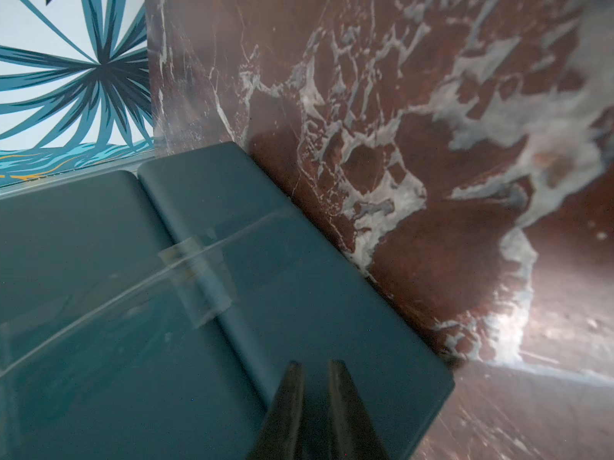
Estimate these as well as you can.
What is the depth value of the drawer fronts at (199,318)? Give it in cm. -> About 11.6 centimeters from the camera.
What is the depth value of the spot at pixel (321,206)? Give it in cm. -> About 15.9 centimeters from the camera.
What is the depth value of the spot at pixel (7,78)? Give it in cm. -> About 32.9 centimeters from the camera.
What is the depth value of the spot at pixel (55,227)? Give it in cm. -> About 13.2 centimeters from the camera.
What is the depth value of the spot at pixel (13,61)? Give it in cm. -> About 31.3 centimeters from the camera.
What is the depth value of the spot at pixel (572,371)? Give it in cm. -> About 8.2 centimeters from the camera.
